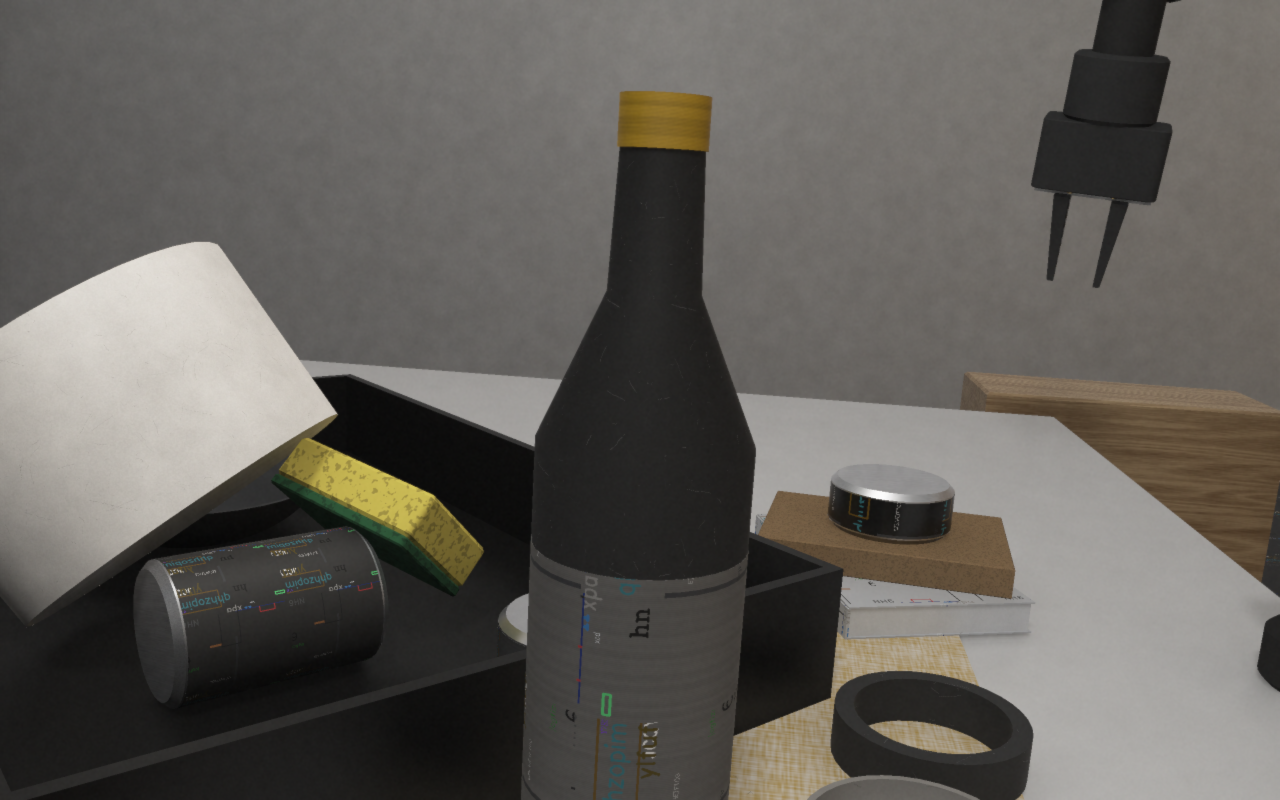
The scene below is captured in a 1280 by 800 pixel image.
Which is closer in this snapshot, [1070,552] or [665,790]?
[665,790]

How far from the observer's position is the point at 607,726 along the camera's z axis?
1.175ft

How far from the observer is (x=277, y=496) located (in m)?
0.845

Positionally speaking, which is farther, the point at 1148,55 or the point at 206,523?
the point at 1148,55

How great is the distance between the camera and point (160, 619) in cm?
52.6

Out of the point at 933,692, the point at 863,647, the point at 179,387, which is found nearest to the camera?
the point at 179,387

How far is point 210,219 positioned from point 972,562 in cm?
376.9

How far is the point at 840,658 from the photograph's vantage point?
65.3cm

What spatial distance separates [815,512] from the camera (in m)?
0.798

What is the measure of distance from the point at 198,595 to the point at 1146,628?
1.941 ft

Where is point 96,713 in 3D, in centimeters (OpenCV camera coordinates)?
(-26.5, 15.3, 53.5)

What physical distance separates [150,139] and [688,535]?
160.75 inches

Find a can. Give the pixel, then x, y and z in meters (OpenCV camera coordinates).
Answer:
(891, 504), at (0.167, 0.069, 0.729)

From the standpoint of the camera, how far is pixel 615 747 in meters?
0.359

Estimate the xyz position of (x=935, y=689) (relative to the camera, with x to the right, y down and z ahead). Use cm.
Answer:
(15.5, 15.2, 57.6)

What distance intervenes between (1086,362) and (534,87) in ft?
7.232

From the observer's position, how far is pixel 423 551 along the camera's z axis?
585mm

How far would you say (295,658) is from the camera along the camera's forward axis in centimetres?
55.3
